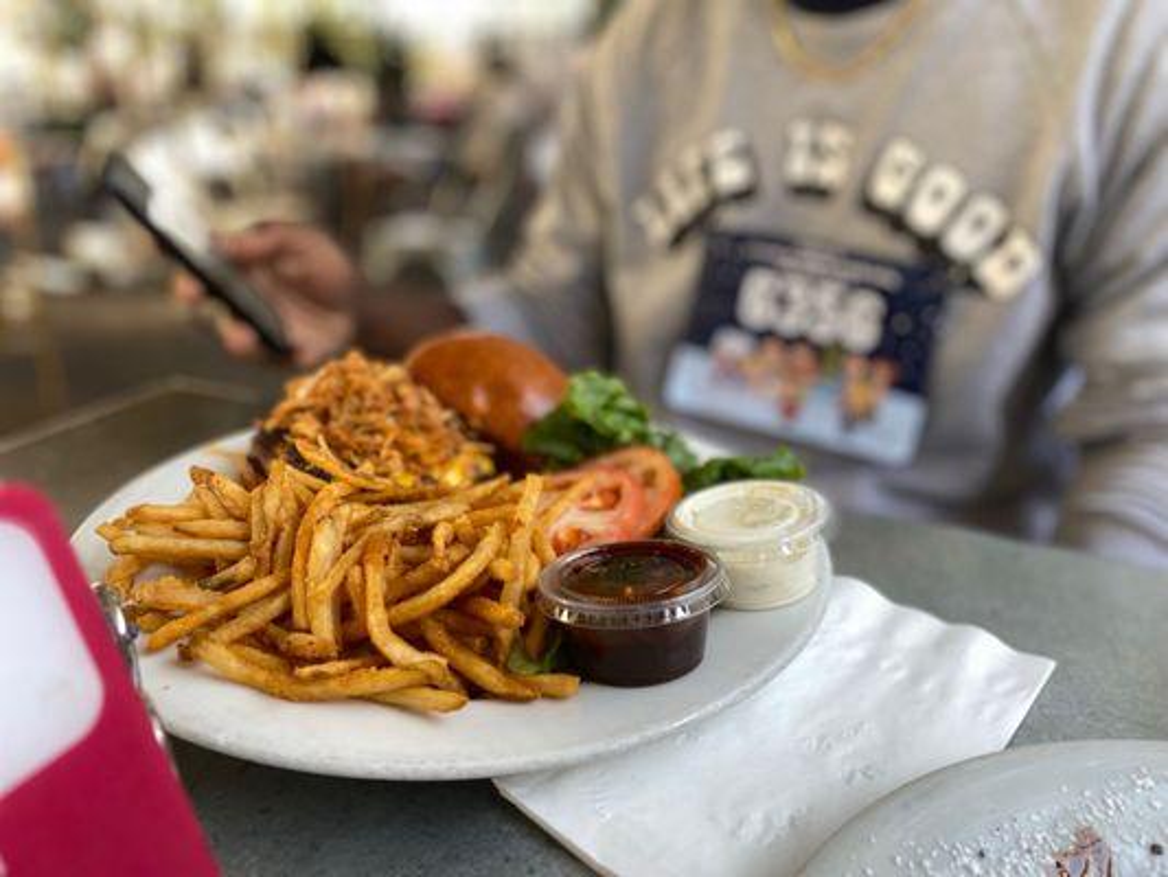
Along the viewing direction, how far away is the ramekin of white sauce seen at (759, 538)? Tell me briefly. Looks like 696 mm.
Along the viewing direction, how far away is the white ceramic plate seen at (441, 735)? Tell me briefly. Looks like 609 mm.
Along the viewing direction, how far away is the ramekin of ketchup seen at (634, 608)? Tell me briefly. Looks like 642 mm.
Along the viewing direction, how far away is the pile of french fries? Tell me briefly. Looks like 642 mm.
Along the viewing direction, how far away is the smartphone? Tell me briefly. Looks like 889 mm.
